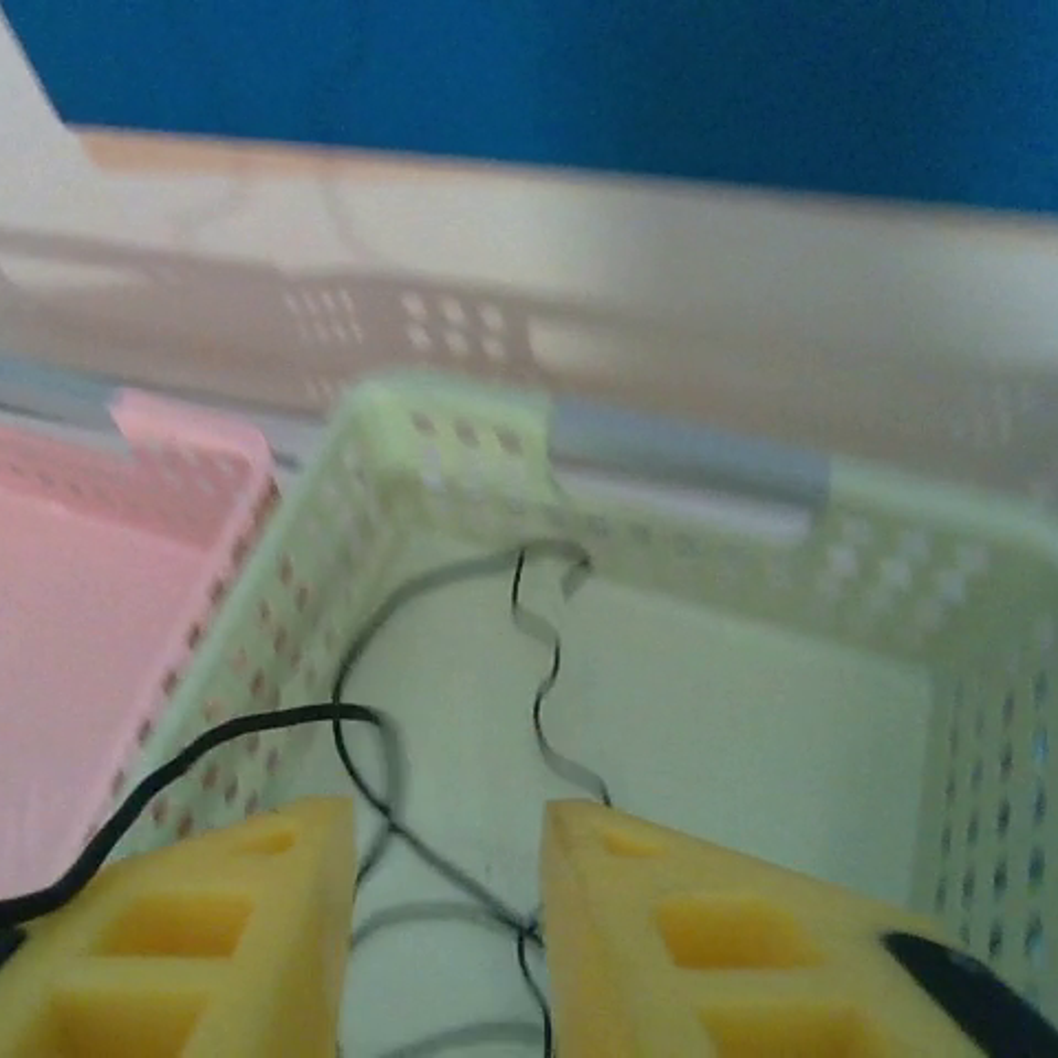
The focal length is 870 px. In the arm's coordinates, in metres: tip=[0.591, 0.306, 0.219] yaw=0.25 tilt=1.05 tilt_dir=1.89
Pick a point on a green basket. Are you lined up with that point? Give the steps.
Green basket: at (992, 662)
Going straight down, the gripper lands at: (514, 995)
Gap right in the picture ≈ 0.138 m
Gap up in the picture ≈ 0.078 m
Picture right, in the arm's axes = (cos(yaw), sin(yaw)) = (cos(0.25), sin(0.25)) = (0.969, 0.247)
Picture up, in the arm's axes = (-sin(yaw), cos(yaw)) = (-0.247, 0.969)
Move = gap right × picture right + gap up × picture up = 0.138 × (0.969, 0.247) + 0.078 × (-0.247, 0.969) = (0.114, 0.110) m
Goal = tip + move = (0.591, 0.306) + (0.114, 0.110) = (0.705, 0.416) m
Length of the move = √(0.114² + 0.110²) = 0.158 m
Lined up (within 0.02 m)? 0.158 ≥ 0.02, so no
